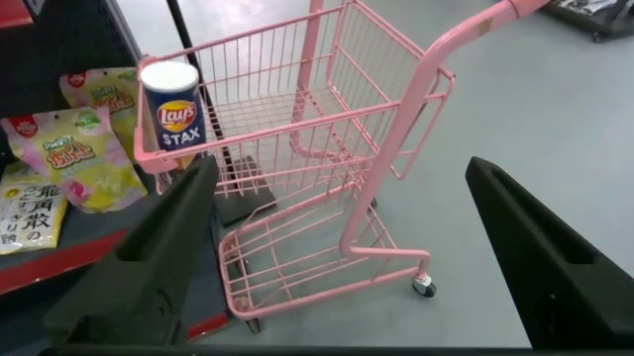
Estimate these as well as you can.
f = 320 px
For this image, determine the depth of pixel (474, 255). Maybe 117 centimeters.
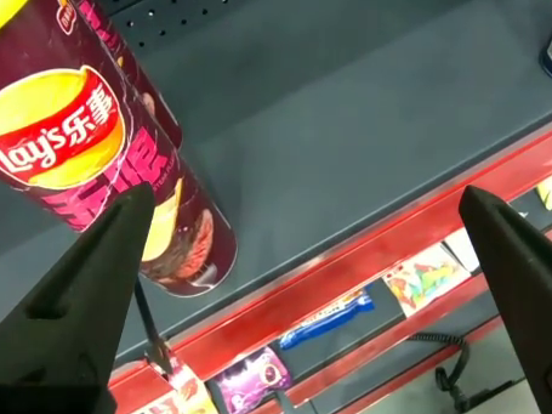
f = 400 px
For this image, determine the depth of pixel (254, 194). Maybe 31 centimeters.
